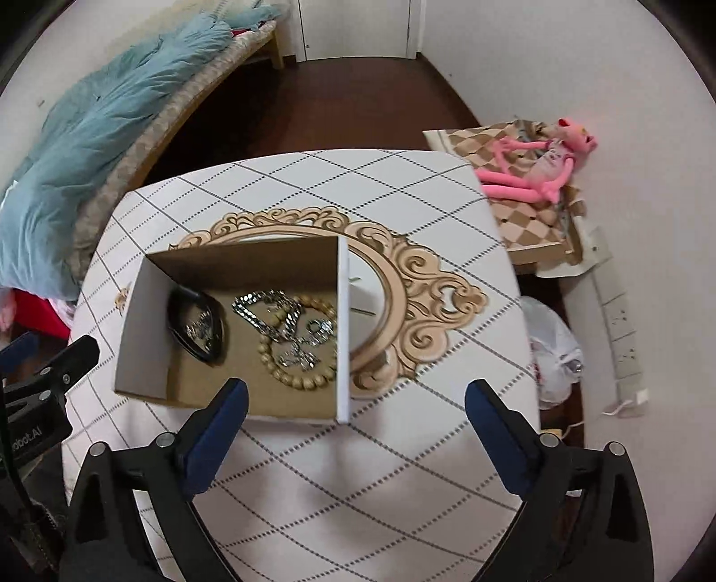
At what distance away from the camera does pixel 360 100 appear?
114.3 cm

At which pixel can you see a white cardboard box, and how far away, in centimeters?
(142, 331), 17.9 centimeters

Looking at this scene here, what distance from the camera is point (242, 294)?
0.772ft

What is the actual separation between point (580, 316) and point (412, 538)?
67.0 cm

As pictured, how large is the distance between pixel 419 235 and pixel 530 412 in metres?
0.20

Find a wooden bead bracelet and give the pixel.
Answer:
(304,380)

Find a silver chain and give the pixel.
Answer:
(268, 310)

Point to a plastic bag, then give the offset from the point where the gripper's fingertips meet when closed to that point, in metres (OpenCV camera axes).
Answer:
(555,353), offset (0.425, 0.070, 0.341)

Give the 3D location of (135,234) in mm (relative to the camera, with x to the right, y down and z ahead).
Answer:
(-303, -95, 281)

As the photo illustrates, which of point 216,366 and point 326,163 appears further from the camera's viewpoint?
point 326,163

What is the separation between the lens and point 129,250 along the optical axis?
271 mm

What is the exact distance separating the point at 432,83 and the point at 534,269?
4.882ft

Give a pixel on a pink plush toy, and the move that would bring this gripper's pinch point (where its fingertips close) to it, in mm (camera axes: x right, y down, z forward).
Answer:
(532, 169), offset (445, -375, 403)

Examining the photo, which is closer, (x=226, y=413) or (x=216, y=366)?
(x=226, y=413)

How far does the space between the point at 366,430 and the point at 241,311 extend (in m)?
0.15

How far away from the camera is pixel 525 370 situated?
20.8 cm

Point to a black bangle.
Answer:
[197,328]

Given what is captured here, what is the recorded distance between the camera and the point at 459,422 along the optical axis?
195 millimetres

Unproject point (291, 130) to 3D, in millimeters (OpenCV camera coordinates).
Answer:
(-288, -777, 1033)

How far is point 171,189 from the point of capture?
12.19 inches

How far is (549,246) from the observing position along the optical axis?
0.51 metres

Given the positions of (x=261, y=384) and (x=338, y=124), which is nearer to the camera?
(x=261, y=384)

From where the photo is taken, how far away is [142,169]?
1.507ft
